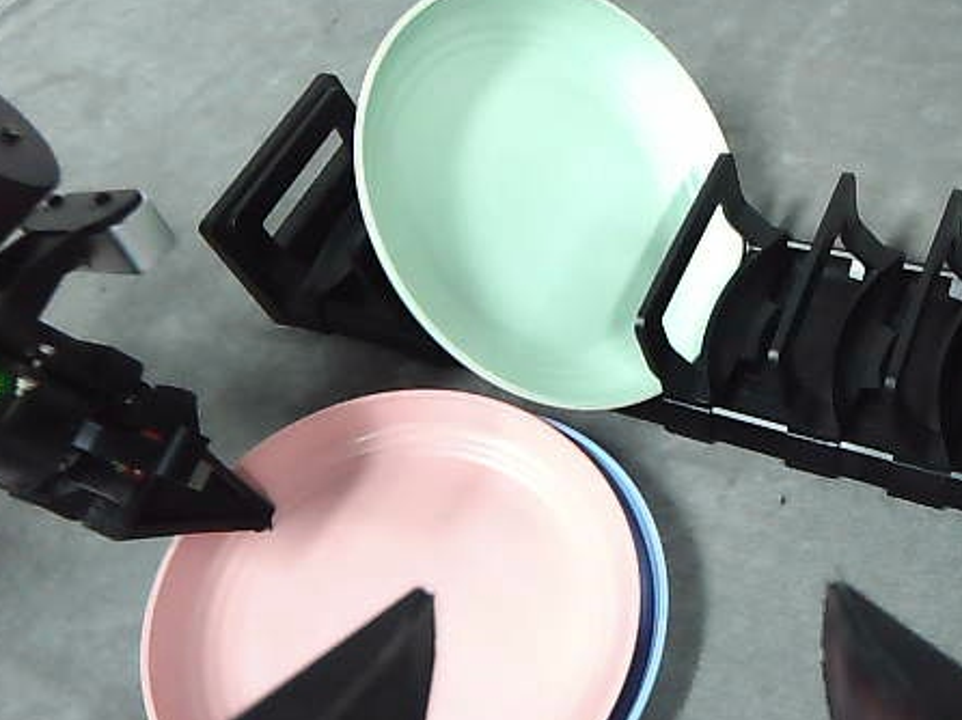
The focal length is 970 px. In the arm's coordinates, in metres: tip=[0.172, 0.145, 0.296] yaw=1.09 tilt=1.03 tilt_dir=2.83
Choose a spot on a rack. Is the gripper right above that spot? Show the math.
Rack: at (853, 361)
Spot straight below the gripper: below the picture
Gap right in the picture: about 0.038 m
Gap up in the picture: about 0.224 m
Picture right, in the arm's axes = (cos(yaw), sin(yaw)) = (cos(1.09), sin(1.09)) = (0.462, 0.887)
Picture up, in the arm's axes = (-sin(yaw), cos(yaw)) = (-0.887, 0.462)
Move = gap right * picture right + gap up * picture up = 0.038 * (0.462, 0.887) + 0.224 * (-0.887, 0.462) = (-0.181, 0.137) m
Target = tip + move = (0.172, 0.145) + (-0.181, 0.137) = (-0.009, 0.282) m
Distance to move = sqrt((-0.181)^2 + 0.137^2) = 0.227 m
Lined up (within 0.02 m)? 0.227 >= 0.02, so no
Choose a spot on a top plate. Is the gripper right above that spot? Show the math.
Top plate: at (542, 145)
Spot straight below the gripper: below the picture
Gap right in the picture: about -0.089 m
Gap up in the picture: about 0.316 m
Picture right, in the arm's axes = (cos(yaw), sin(yaw)) = (cos(1.09), sin(1.09)) = (0.462, 0.887)
Picture up, in the arm's axes = (-sin(yaw), cos(yaw)) = (-0.887, 0.462)
Move = gap right * picture right + gap up * picture up = -0.089 * (0.462, 0.887) + 0.316 * (-0.887, 0.462) = (-0.321, 0.067) m
Target = tip + move = (0.172, 0.145) + (-0.321, 0.067) = (-0.149, 0.212) m
Distance to move = sqrt((-0.321)^2 + 0.067^2) = 0.328 m
Lined up (within 0.02 m)? 0.328 >= 0.02, so no
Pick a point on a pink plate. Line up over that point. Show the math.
Pink plate: at (449, 494)
Spot straight below the gripper: below the picture
Gap right in the picture: about -0.154 m
Gap up in the picture: about 0.180 m
Picture right, in the arm's axes = (cos(yaw), sin(yaw)) = (cos(1.09), sin(1.09)) = (0.462, 0.887)
Picture up, in the arm's axes = (-sin(yaw), cos(yaw)) = (-0.887, 0.462)
Move = gap right * picture right + gap up * picture up = -0.154 * (0.462, 0.887) + 0.180 * (-0.887, 0.462) = (-0.231, -0.053) m
Target = tip + move = (0.172, 0.145) + (-0.231, -0.053) = (-0.059, 0.092) m
Distance to move = sqrt((-0.231)^2 + (-0.053)^2) = 0.237 m
Lined up before moving (within 0.02 m)? 0.237 >= 0.02, so no
